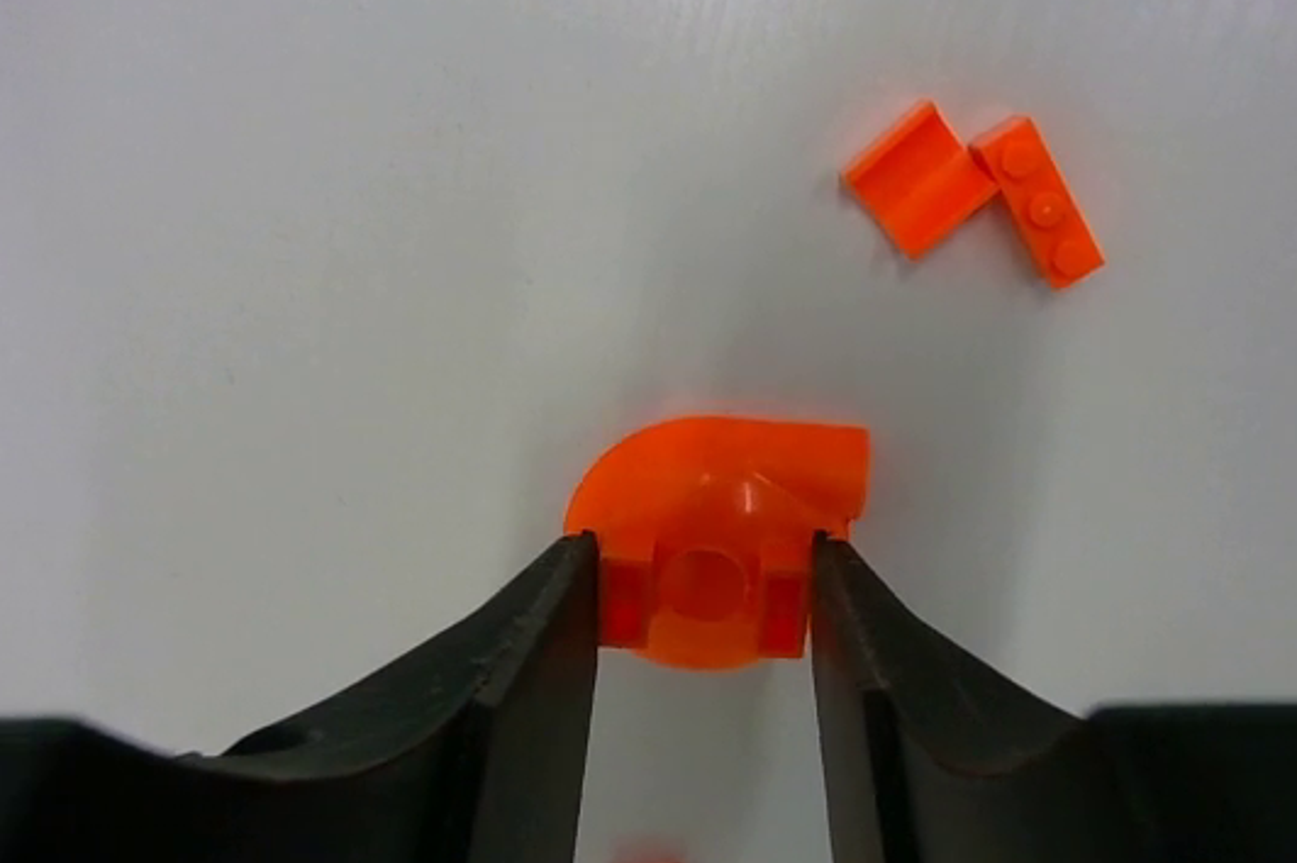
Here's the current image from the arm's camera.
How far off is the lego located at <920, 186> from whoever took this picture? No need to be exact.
14cm

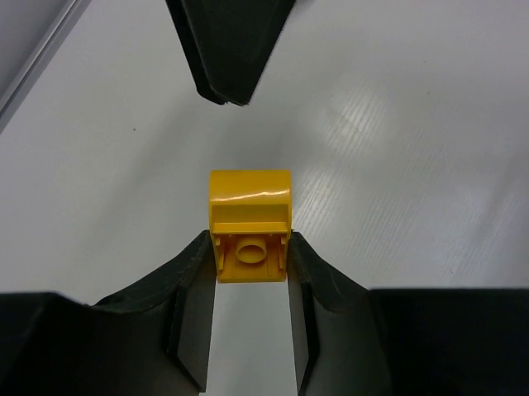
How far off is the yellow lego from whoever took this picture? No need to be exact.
12cm

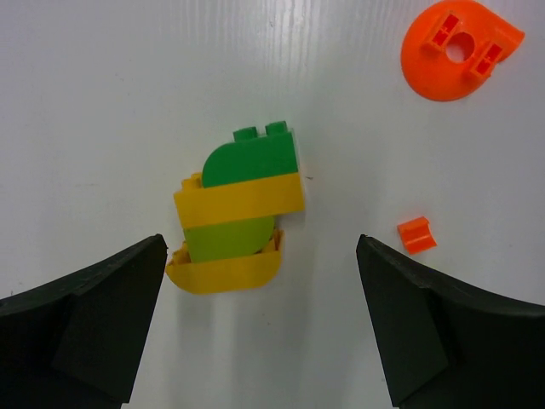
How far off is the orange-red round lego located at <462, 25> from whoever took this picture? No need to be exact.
15cm

